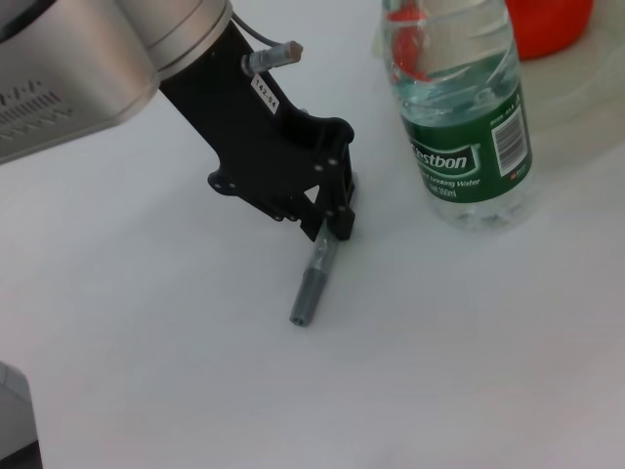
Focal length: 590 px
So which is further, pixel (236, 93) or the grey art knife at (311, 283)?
The grey art knife at (311, 283)
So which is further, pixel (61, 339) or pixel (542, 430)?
Pixel (61, 339)
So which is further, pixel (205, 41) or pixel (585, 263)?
Pixel (585, 263)
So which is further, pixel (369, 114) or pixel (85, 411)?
Pixel (369, 114)
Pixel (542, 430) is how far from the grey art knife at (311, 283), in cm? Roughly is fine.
About 14 cm
